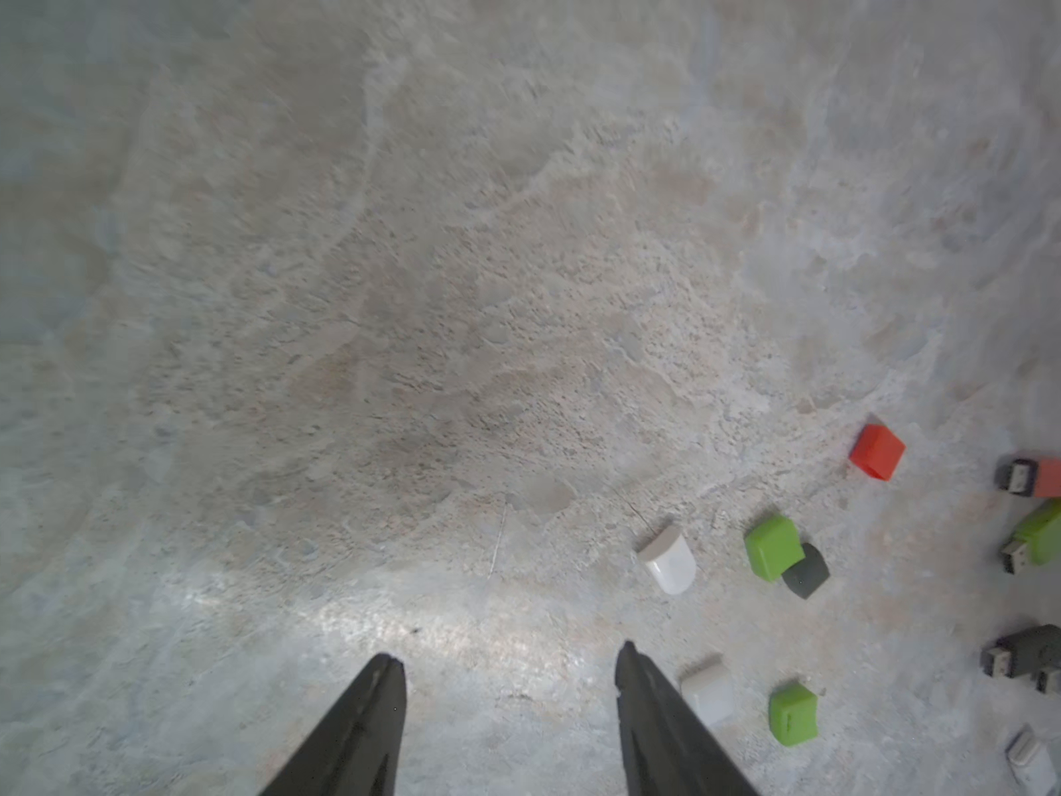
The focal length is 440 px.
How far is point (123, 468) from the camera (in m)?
0.106
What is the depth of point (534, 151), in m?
0.124
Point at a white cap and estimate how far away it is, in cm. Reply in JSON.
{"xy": [710, 696], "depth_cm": 17.0}
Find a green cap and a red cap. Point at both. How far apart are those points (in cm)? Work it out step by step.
Green cap: pixel (793, 714), depth ≈ 17.8 cm
Red cap: pixel (878, 451), depth ≈ 17.3 cm
Gap across the image ≈ 10.4 cm
Depth gap = 17.8 − 17.3 = 0.5 cm
Straight-line distance = √(gap across the image² + depth gap²) = √(10.4² + 0.5²) = 10.4 cm
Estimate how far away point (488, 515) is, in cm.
13.5
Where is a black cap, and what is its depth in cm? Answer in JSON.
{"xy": [805, 569], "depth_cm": 17.1}
